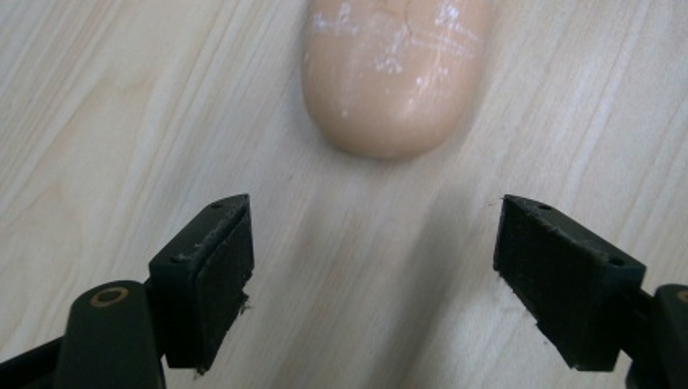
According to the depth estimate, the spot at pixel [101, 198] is 5.3 in from the camera.
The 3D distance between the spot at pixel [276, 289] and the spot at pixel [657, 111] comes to 5.9 in.
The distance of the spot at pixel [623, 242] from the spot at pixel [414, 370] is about 3.3 in.
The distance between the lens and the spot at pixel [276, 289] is 5.0 in.
